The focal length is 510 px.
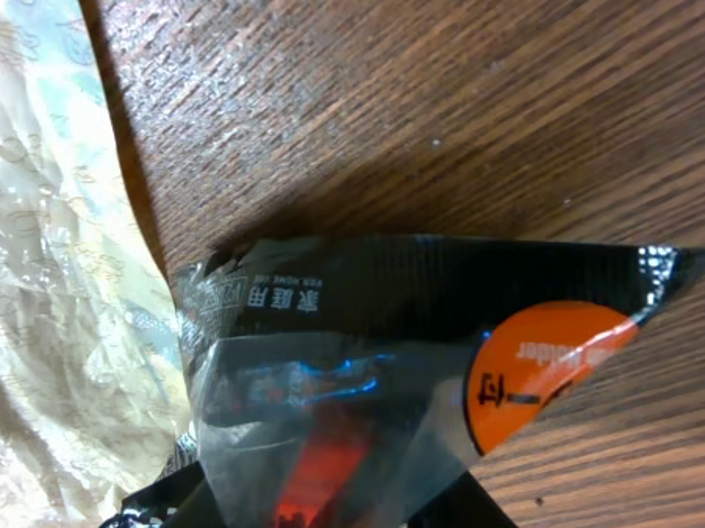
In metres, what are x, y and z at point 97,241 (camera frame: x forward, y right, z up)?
(0.087, -0.045, 0.004)

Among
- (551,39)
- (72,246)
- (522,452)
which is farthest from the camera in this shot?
(522,452)

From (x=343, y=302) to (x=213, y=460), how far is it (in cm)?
2.8

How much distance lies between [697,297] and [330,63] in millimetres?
68

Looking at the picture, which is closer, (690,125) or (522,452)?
(690,125)

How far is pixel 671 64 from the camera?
0.062 m

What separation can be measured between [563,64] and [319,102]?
0.032 metres

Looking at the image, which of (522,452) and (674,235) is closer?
(674,235)

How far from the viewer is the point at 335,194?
80 mm

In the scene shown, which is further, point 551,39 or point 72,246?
point 72,246

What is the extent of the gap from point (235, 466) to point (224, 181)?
0.043m

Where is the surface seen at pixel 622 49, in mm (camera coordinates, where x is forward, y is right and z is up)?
(62, 33, 26)

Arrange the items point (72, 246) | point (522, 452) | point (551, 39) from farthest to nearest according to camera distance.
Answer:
point (522, 452)
point (72, 246)
point (551, 39)

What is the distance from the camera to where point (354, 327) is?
67mm

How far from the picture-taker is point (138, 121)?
0.254 feet

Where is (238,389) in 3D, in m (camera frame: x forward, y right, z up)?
(0.069, -0.016, -0.017)

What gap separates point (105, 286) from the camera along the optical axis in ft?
0.303

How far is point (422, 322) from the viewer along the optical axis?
66 mm

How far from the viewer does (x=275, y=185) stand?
8.1 centimetres

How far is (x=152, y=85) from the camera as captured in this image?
0.242 ft

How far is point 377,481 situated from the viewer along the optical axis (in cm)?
6.5

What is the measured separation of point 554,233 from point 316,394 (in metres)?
0.044

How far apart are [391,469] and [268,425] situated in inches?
0.67
